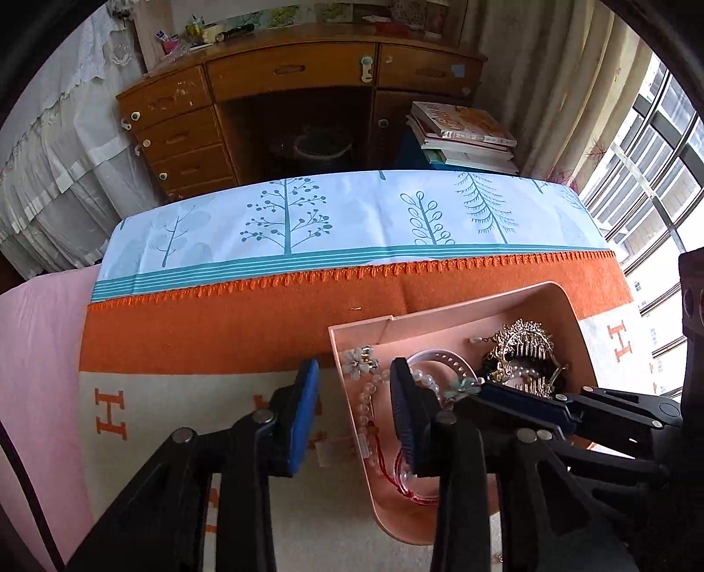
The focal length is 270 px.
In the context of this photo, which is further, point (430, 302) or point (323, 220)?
point (323, 220)

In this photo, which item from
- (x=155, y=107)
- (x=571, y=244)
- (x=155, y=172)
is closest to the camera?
(x=571, y=244)

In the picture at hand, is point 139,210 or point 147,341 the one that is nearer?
point 147,341

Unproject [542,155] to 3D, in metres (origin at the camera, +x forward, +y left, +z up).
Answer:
(0.457, -0.459, 0.342)

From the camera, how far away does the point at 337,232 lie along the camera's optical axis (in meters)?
0.232

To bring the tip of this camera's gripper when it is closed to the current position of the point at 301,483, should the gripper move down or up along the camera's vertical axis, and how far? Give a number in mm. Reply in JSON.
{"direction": "down", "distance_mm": 86}

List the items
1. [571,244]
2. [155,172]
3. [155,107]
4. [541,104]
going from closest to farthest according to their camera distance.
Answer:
[571,244] < [541,104] < [155,107] < [155,172]

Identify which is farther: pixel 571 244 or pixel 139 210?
pixel 139 210

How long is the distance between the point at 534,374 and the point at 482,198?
19.5 centimetres

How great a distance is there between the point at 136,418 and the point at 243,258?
6.64 inches

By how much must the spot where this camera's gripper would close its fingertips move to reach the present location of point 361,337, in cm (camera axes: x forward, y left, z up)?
(2.8, -0.7, 1.2)

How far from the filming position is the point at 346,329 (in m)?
0.145

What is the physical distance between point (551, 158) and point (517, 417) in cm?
64.2

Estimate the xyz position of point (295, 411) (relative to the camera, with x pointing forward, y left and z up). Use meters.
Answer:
(0.083, 0.018, -0.037)

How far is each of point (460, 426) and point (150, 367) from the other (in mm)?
222

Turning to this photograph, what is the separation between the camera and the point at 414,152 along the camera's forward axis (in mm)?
649

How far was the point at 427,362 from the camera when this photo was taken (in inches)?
6.82

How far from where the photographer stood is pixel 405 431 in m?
0.080

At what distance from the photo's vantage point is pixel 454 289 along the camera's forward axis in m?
0.208

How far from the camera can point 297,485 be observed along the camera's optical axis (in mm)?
144

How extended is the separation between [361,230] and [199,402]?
0.194 metres

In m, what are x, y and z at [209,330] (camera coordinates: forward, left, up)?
(0.189, 0.109, -0.025)

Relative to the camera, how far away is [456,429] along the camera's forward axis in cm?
7.0

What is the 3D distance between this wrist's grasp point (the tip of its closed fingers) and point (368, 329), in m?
0.029

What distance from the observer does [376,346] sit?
18.3 centimetres

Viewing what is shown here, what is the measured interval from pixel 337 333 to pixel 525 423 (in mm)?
105

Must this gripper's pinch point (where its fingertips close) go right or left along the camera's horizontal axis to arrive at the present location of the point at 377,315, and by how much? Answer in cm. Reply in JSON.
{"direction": "right", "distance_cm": 2.0}
